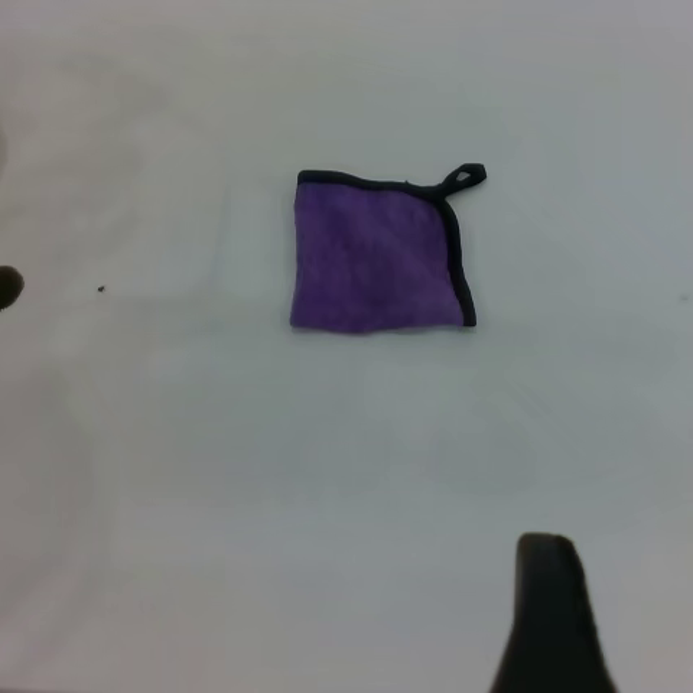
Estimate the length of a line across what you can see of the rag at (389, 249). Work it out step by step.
Physical size ≈ 10.8 cm
Opposite edges: (296, 249), (461, 249)
Apparent size = 461 − 296 = 165 px
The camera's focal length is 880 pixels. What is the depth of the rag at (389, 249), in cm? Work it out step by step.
Distance from the camera = focal length × physical size ÷ apparent size = 880 × 10.8 ÷ 165 = 57.6 cm
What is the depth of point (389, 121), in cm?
64.3
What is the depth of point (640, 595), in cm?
46.8
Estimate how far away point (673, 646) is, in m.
0.455
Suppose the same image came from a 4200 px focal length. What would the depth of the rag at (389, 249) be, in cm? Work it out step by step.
Distance from the camera = focal length × physical size ÷ apparent size = 4200 × 10.8 ÷ 165 = 274.9 cm
